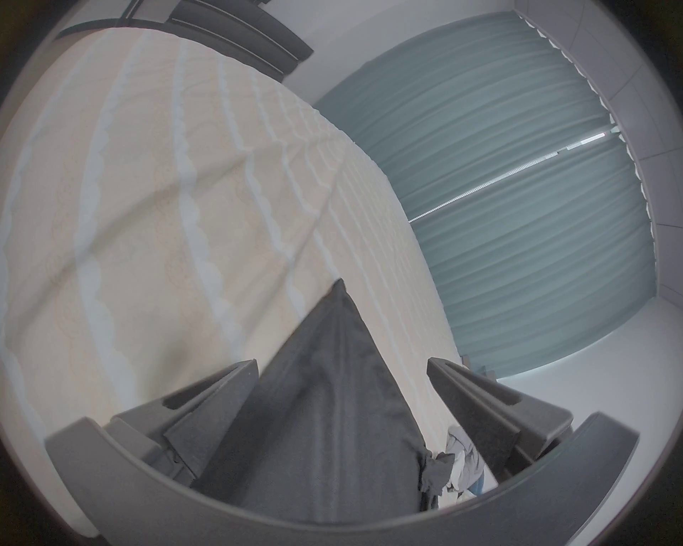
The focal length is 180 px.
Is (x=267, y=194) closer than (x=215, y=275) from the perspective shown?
No

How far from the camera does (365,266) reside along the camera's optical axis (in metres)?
0.329

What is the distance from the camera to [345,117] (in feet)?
4.754

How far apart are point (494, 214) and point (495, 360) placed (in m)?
1.346

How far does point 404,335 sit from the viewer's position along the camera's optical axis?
1.225ft

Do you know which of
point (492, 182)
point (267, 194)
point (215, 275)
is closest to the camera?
point (215, 275)

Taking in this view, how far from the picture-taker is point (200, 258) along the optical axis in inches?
4.40

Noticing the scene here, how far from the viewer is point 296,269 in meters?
0.188

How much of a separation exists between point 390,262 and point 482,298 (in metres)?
1.337

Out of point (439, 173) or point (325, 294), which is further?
point (439, 173)

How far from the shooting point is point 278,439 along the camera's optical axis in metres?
0.099

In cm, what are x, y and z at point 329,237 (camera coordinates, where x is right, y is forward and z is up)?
(-1.6, 26.2, 5.1)

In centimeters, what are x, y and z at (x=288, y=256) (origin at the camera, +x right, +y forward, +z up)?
(-5.1, 17.9, 1.6)

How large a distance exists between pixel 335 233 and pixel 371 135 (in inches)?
63.28

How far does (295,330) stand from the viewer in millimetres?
162

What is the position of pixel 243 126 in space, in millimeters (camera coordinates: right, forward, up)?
(-128, 186, 194)

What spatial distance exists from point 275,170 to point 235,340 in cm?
20.5

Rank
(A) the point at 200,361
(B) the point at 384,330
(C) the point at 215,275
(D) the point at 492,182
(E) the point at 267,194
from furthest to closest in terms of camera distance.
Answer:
(D) the point at 492,182 > (B) the point at 384,330 > (E) the point at 267,194 > (C) the point at 215,275 > (A) the point at 200,361

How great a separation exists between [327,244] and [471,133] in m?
1.648

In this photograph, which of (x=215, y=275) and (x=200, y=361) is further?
(x=215, y=275)

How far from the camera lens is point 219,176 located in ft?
0.459

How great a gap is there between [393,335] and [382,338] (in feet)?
0.153

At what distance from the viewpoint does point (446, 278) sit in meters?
1.366
